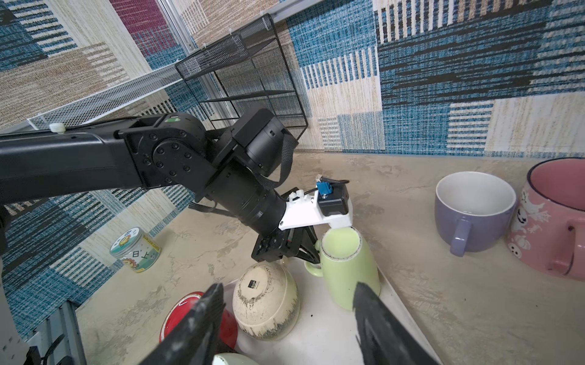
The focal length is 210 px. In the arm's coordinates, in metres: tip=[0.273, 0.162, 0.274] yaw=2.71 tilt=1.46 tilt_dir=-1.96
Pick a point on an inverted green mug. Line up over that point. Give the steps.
Inverted green mug: at (348, 272)
Going straight down, the gripper lands: below the picture
Offset right in the picture ~ 0.025 m
Offset up in the picture ~ 0.109 m
Picture right, in the arm's axes = (cos(yaw), sin(yaw)) = (cos(2.71), sin(2.71)) = (-0.908, 0.418)
Picture up, in the arm's axes = (-sin(yaw), cos(yaw)) = (-0.418, -0.908)
Move = offset right * picture right + offset up * picture up = 0.025 * (-0.908, 0.418) + 0.109 * (-0.418, -0.908) = (-0.068, -0.089) m
New position = tip + move = (0.273, 0.162) + (-0.068, -0.089) = (0.205, 0.073) m
Length of the move = sqrt((-0.068)**2 + (-0.089)**2) = 0.112 m
Already lined up (within 0.02 m)? 0.112 >= 0.02, so no
